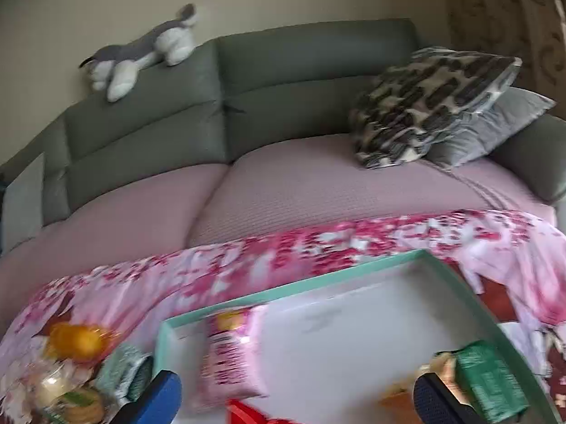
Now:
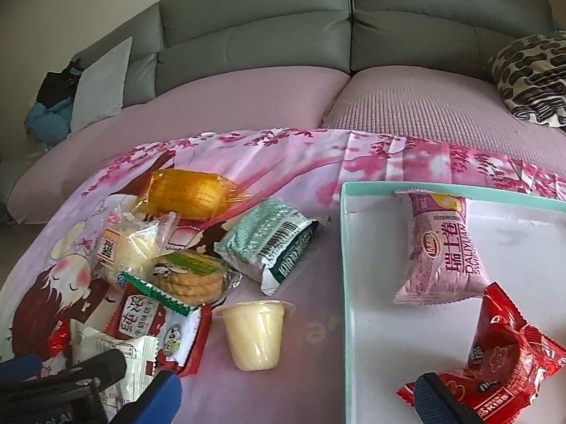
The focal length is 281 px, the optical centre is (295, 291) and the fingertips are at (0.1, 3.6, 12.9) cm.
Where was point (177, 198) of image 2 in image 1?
[69, 346]
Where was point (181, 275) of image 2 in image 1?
[72, 409]
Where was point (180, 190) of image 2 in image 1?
[69, 340]
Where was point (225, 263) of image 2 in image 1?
[102, 394]
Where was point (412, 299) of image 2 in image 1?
[204, 408]
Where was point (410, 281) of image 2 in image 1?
[195, 397]
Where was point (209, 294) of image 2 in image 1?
[93, 418]
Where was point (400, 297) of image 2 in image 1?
[195, 408]
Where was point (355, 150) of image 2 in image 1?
[196, 272]
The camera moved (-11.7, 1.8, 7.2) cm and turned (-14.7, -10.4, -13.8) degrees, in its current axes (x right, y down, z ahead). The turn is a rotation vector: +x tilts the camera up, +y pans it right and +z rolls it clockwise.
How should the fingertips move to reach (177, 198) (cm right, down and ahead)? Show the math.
Match in image 1: (69, 346)
Lens distortion: too large to triangulate
Estimated depth ≈ 22.6 cm
Right of the camera ≈ -10.6 cm
Down from the camera ≈ -8.4 cm
Offset = (right, down, depth) − fingertips = (-10.6, -8.4, 22.6) − (0.1, 3.6, 12.9) = (-10.7, -12.0, 9.7) cm
Between the fingers? no
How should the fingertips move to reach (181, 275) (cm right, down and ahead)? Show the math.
Match in image 1: (72, 409)
Lens distortion: too large to triangulate
Estimated depth ≈ 16.6 cm
Right of the camera ≈ -7.2 cm
Down from the camera ≈ -1.0 cm
Offset = (right, down, depth) − fingertips = (-7.2, -1.0, 16.6) − (0.1, 3.6, 12.9) = (-7.3, -4.6, 3.7) cm
Between the fingers? no
